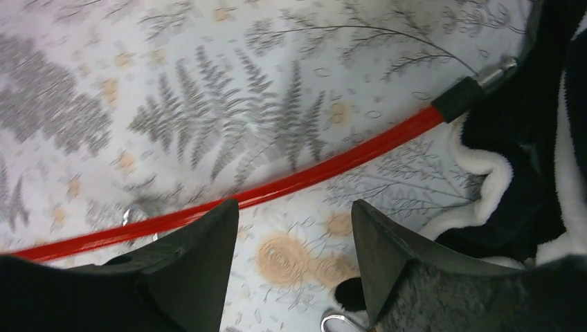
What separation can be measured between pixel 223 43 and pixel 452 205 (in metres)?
0.195

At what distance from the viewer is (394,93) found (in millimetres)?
196

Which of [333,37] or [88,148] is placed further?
[88,148]

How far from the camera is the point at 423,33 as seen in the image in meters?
0.186

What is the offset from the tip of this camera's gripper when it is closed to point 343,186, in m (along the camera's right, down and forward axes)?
(0.035, -0.006, 0.066)

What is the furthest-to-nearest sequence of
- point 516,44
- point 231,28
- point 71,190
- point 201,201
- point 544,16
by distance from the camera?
point 71,190, point 201,201, point 231,28, point 516,44, point 544,16

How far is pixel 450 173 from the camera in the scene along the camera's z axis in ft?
0.653

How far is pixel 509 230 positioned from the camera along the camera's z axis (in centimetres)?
16.9

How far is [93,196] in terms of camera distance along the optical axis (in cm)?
26.1

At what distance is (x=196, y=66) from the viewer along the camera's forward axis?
21.9cm

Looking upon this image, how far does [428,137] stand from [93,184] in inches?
10.78

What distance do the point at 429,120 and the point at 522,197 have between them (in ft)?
0.215

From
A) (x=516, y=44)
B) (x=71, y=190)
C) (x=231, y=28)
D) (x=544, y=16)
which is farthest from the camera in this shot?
(x=71, y=190)

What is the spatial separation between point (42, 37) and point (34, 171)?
0.384 ft

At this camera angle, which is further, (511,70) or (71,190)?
(71,190)

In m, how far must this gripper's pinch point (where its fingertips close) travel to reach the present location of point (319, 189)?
0.072

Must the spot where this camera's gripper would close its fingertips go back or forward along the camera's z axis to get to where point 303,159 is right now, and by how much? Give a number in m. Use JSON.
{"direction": "forward", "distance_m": 0.068}

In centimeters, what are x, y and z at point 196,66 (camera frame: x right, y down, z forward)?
(-7.3, -7.6, 21.9)

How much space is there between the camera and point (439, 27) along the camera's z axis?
184 mm

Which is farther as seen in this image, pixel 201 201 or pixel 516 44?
pixel 201 201

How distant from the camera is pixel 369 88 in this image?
19.9 cm

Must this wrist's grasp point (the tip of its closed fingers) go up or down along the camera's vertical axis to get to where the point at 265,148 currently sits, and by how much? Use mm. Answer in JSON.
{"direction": "up", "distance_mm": 34}

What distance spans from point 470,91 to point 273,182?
0.142 meters

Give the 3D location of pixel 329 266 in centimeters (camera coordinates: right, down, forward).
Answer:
(2.5, 7.5, 23.0)

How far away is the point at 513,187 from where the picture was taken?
0.512 feet

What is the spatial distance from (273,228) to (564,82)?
189 millimetres

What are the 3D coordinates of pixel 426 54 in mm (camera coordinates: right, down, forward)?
(82, -72, 188)
